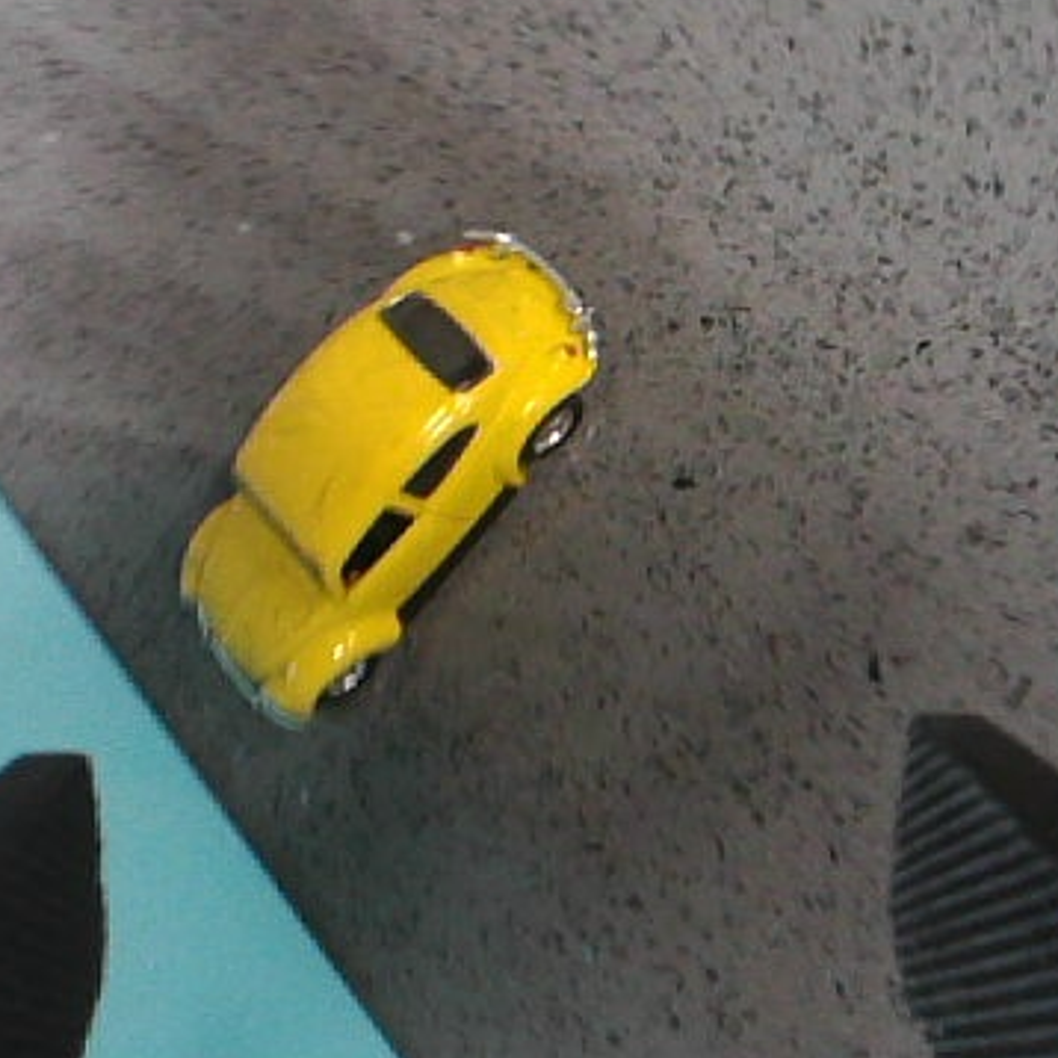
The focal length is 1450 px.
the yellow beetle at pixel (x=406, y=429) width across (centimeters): 5
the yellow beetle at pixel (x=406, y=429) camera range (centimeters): 28
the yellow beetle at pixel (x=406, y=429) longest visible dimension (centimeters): 11
